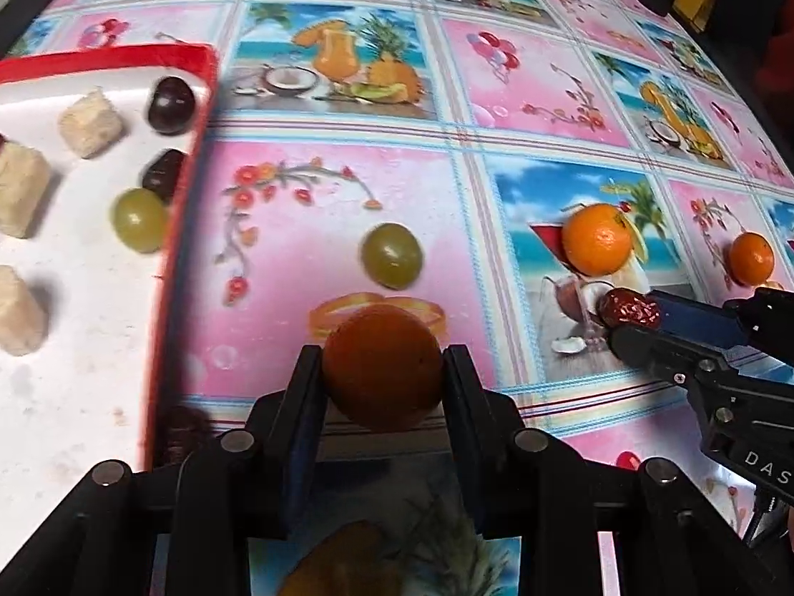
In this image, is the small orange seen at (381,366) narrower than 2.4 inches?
Yes.
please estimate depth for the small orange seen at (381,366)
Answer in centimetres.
10.3 centimetres from the camera.
